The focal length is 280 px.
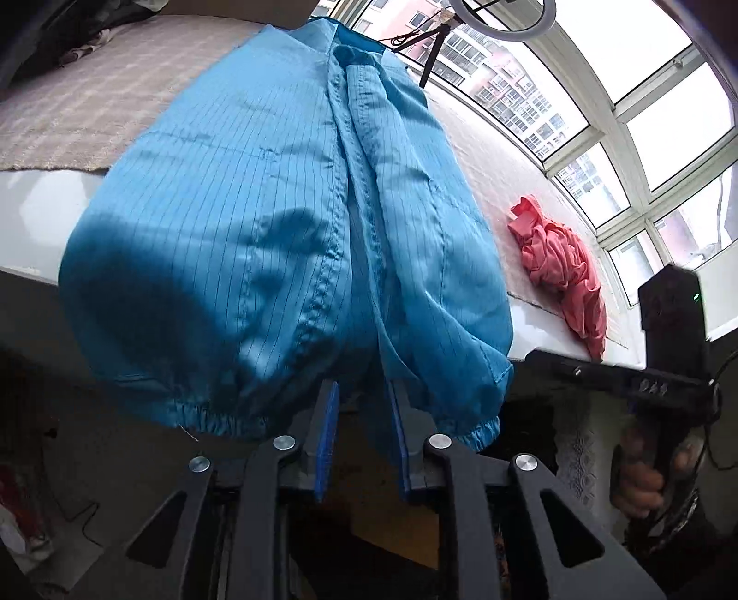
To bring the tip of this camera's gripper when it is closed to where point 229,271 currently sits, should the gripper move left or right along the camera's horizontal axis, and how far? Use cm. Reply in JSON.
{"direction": "left", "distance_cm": 5.5}

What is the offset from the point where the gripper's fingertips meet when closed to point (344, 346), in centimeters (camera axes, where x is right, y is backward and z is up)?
(-1.0, -1.2, 1.7)

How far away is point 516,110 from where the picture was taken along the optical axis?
672 millimetres

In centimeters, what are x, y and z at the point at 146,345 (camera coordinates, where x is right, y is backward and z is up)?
(-9.9, -10.0, -1.6)

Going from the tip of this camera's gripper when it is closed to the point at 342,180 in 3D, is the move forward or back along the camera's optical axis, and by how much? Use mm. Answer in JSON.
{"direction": "forward", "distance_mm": 34}

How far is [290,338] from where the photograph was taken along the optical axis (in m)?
0.13

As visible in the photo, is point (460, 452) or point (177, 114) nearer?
point (460, 452)

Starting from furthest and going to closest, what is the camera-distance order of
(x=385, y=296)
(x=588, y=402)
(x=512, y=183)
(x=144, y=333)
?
(x=588, y=402), (x=512, y=183), (x=385, y=296), (x=144, y=333)

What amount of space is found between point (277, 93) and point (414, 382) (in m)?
0.24

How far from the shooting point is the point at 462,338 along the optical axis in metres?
0.13

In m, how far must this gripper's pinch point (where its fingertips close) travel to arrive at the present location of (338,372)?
0.02

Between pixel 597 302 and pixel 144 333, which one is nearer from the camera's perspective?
pixel 144 333

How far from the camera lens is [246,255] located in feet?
0.36

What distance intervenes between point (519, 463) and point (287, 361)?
10.4cm

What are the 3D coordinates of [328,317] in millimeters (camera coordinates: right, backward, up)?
(-18, -135, -3)

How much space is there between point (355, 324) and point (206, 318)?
73 millimetres

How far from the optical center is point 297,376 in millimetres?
136

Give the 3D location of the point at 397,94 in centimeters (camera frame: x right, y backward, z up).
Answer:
(3.9, -26.2, 25.7)

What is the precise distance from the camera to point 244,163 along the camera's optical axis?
13.0cm

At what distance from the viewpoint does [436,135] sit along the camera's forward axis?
0.28 m

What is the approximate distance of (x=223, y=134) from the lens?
0.13m

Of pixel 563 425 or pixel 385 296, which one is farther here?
pixel 563 425

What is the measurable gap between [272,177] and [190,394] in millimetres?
120

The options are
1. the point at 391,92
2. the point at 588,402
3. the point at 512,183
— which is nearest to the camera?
the point at 391,92

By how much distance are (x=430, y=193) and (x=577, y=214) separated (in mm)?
1248

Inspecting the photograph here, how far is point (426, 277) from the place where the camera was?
0.14 metres

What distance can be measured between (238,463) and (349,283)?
0.10 metres
